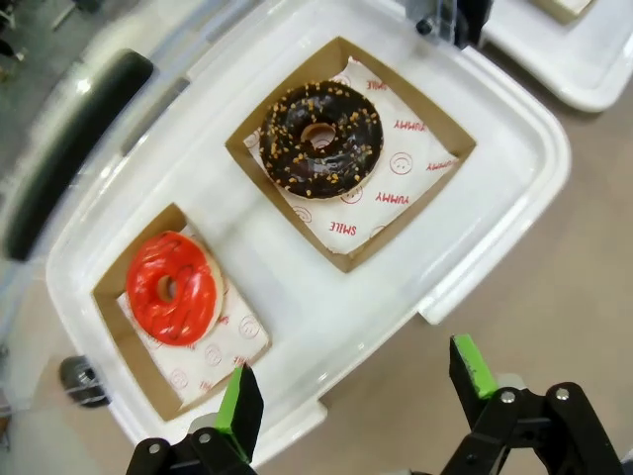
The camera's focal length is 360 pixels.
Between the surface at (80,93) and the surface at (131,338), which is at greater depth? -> The surface at (131,338)
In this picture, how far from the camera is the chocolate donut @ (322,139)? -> 0.257m
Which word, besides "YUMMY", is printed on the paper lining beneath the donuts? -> Smile
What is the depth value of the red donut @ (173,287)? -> 0.271m
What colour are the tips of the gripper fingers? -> Bright green
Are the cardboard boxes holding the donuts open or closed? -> Open
